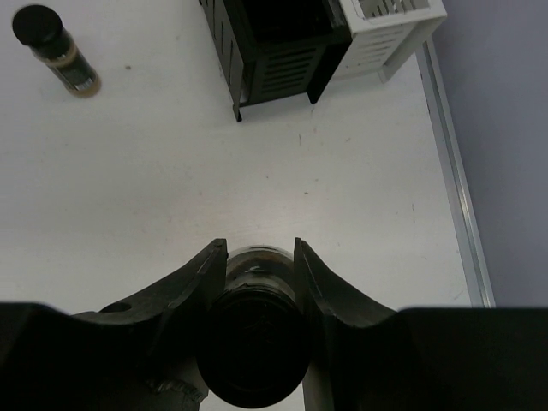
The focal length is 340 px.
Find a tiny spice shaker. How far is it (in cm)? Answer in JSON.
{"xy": [38, 29], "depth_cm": 29.6}
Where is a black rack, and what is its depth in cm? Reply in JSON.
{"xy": [282, 47], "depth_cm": 29.8}
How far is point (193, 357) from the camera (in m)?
0.088
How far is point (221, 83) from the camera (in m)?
0.422
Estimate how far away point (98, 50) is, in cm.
40.6
